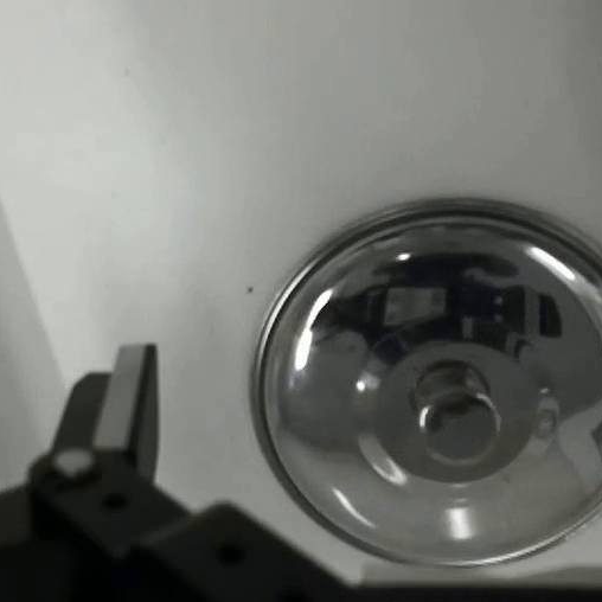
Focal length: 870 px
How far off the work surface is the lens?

20.2 centimetres.

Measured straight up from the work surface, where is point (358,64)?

0.0 centimetres.

